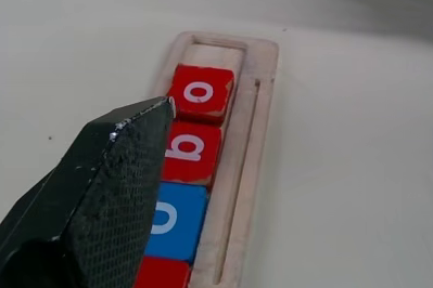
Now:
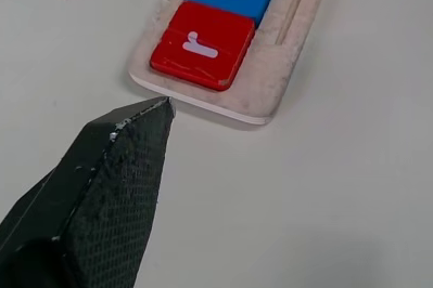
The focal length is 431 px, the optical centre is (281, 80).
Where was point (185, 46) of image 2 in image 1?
out of view
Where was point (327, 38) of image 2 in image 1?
[264, 260]
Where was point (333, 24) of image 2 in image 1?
[268, 242]
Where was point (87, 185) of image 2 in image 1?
on the gripper
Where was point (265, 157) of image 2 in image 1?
out of view
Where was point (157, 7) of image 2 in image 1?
hidden
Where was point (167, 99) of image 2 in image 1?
on the gripper
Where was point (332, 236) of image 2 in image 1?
out of view
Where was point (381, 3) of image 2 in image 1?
[310, 209]
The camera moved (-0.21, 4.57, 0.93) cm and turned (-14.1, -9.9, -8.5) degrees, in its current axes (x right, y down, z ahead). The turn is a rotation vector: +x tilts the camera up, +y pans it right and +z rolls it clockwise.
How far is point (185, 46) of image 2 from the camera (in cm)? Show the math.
In image 1: out of view, so can't triangulate
Depth by eye ~ 15.5 cm
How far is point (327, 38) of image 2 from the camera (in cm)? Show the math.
In image 1: (264, 260)
Lens distortion: small
Without the rotation = (264, 260) rotated by (14.1, 9.9, 8.5) degrees = (320, 147)
Parallax in y = 147 - 38 = 109 px
Pixels from centre = 147 - 80 = 67 px
Depth = (focal length * move down - pixels from centre * move ahead) / parallax = (431 * 4.57 - 67 * 0.93) / 109 = (1969.67 - 62.31) / 109 = 1907.36 / 109 = 17.5 cm
